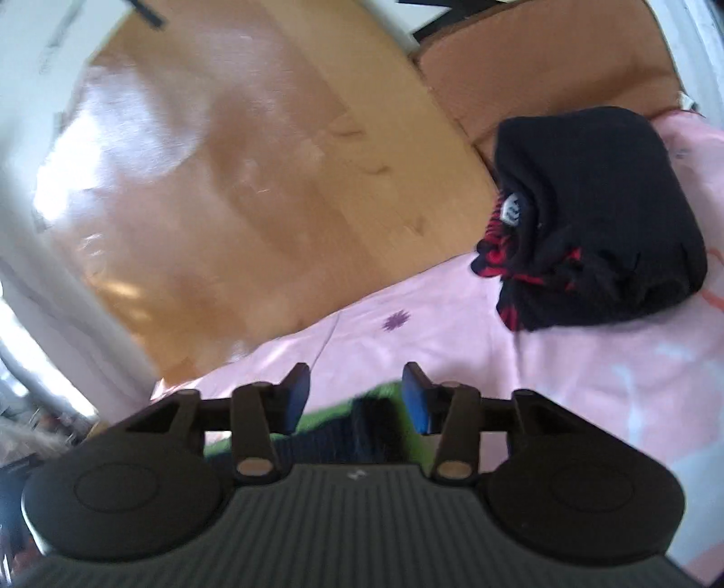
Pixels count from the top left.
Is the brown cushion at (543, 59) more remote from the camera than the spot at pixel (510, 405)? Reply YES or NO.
YES.
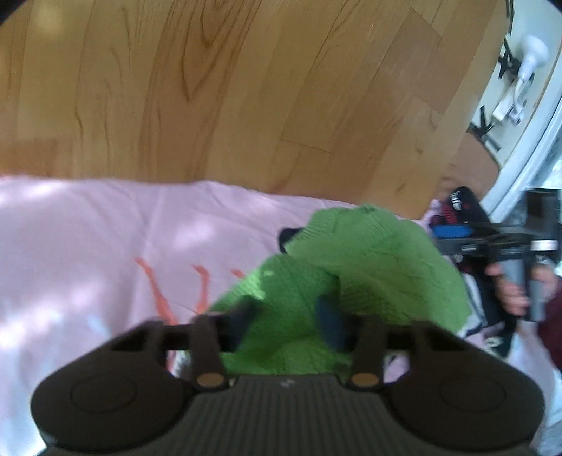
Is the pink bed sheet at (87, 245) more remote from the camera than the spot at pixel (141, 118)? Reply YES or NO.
NO.
